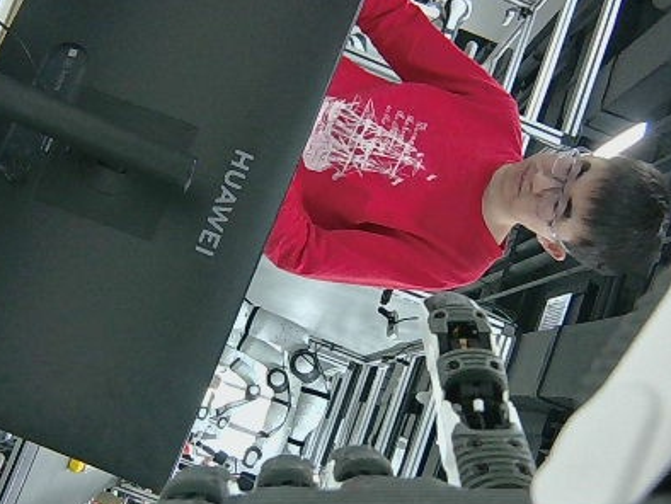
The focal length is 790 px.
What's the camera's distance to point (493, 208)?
154.1 cm.
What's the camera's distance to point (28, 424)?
70.0 cm.
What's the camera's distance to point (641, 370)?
9.3 cm.
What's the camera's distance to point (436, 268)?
156.9 cm.
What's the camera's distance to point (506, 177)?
151.3 cm.
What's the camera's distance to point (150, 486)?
69.2 cm.
